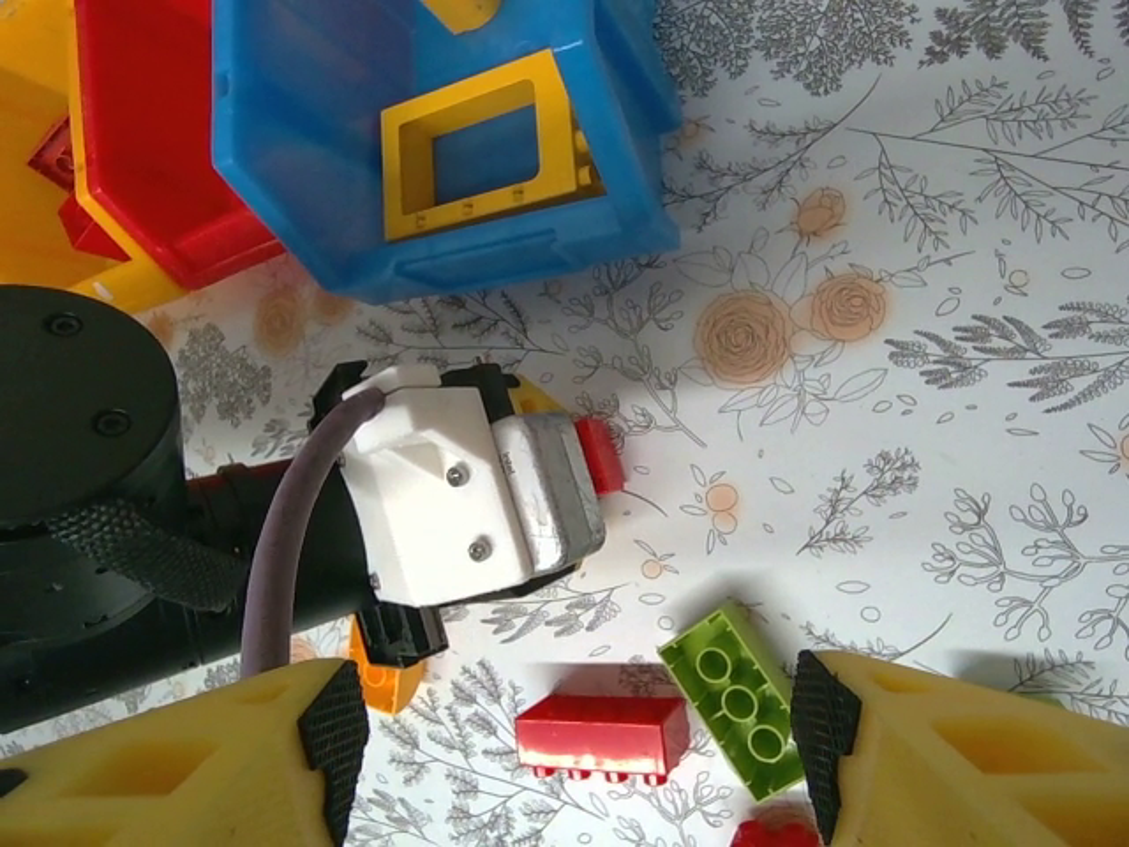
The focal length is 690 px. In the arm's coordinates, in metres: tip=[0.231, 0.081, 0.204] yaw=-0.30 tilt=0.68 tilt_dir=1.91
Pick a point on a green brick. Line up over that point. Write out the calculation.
Green brick: at (741, 694)
Where the gripper would land: (790, 554)
Offset right in the picture ~ -0.017 m
Offset up in the picture ~ -0.050 m
Picture right, in the arm's axes = (cos(yaw), sin(yaw)) = (cos(-0.30), sin(-0.30)) = (0.955, -0.296)
Picture up, in the arm's axes = (-sin(yaw), cos(yaw)) = (0.296, 0.955)
Move = offset right * picture right + offset up * picture up = -0.017 * (0.955, -0.296) + (-0.050) * (0.296, 0.955) = (-0.031, -0.043) m
Goal = tip + move = (0.231, 0.081) + (-0.031, -0.043) = (0.200, 0.038) m
Distance to move = sqrt((-0.031)**2 + (-0.043)**2) = 0.053 m
Lined up already (within 0.02 m)? 0.053 >= 0.02, so no
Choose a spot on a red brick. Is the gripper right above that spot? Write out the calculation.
Red brick: at (600, 738)
Where the gripper would land: (790, 554)
Offset right in the picture ~ -0.068 m
Offset up in the picture ~ -0.068 m
Picture right, in the arm's axes = (cos(yaw), sin(yaw)) = (cos(-0.30), sin(-0.30)) = (0.955, -0.296)
Picture up, in the arm's axes = (-sin(yaw), cos(yaw)) = (0.296, 0.955)
Move = offset right * picture right + offset up * picture up = -0.068 * (0.955, -0.296) + (-0.068) * (0.296, 0.955) = (-0.085, -0.045) m
Goal = tip + move = (0.231, 0.081) + (-0.085, -0.045) = (0.146, 0.036) m
Distance to move = sqrt((-0.085)**2 + (-0.045)**2) = 0.096 m
Lined up (within 0.02 m)? 0.096 >= 0.02, so no
